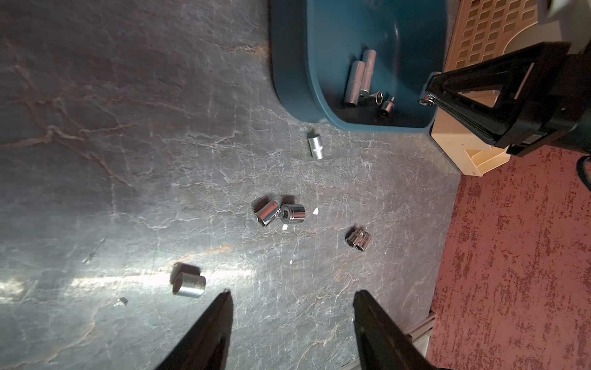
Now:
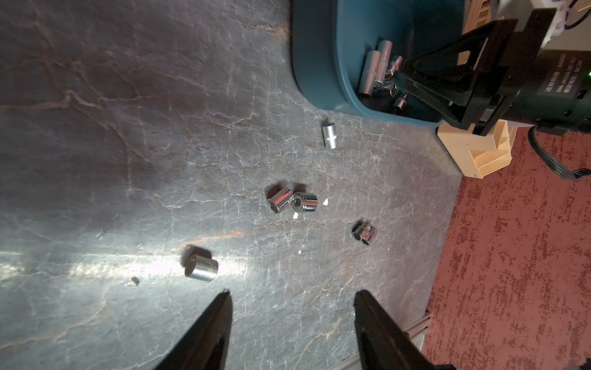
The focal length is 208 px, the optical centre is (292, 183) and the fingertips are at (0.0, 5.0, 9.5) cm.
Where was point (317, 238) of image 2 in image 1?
[308, 247]
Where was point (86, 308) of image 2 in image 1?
[75, 330]
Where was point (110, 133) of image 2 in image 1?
[93, 162]
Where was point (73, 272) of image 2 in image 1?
[61, 296]
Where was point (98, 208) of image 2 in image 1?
[84, 234]
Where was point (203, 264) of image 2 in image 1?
[189, 281]
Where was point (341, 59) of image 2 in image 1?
[314, 78]
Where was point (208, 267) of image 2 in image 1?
[195, 284]
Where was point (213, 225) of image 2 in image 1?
[199, 242]
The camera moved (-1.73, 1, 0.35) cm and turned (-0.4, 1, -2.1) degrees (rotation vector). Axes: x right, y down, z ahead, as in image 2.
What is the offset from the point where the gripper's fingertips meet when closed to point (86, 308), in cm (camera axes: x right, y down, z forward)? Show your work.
Same point in image 1: (75, 330)
Lens distortion: small
Without the rotation = (75, 330) rotated by (0.4, -1, 2.1) degrees = (63, 322)
Disparity in x = 63 − 86 = -23 px
Pixels from centre = 63 − 292 = -229 px
Depth = (focal length × move right − pixels from centre × move ahead) ÷ disparity = (208 × (-1.73) − (-229) × 0.35) ÷ (-23) = (-359.84 − (-80.15)) ÷ (-23) = -279.69 ÷ (-23) = 12.2 cm
Right of the camera ≈ -12.2 cm
Down from the camera ≈ 6.9 cm
Offset = (right, down, depth) − fingertips = (-12.2, 6.9, 12.2) − (0.0, 5.0, 9.5) = (-12.2, 1.9, 2.7) cm
Between the fingers? no
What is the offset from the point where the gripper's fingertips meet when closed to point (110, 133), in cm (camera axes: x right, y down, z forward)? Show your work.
Same point in image 1: (93, 162)
Lens distortion: small
Without the rotation = (93, 162) rotated by (0.4, -1, 2.1) degrees = (87, 153)
Disparity in x = 87 − 110 = -23 px
Pixels from centre = 87 − 292 = -205 px
Depth = (focal length × move right − pixels from centre × move ahead) ÷ disparity = (208 × (-1.73) − (-205) × 0.35) ÷ (-23) = (-359.84 − (-71.75)) ÷ (-23) = -288.09 ÷ (-23) = 12.5 cm
Right of the camera ≈ -11.0 cm
Down from the camera ≈ -2.8 cm
Offset = (right, down, depth) − fingertips = (-11.0, -2.8, 12.5) − (0.0, 5.0, 9.5) = (-11.0, -7.8, 3.0) cm
Between the fingers? no
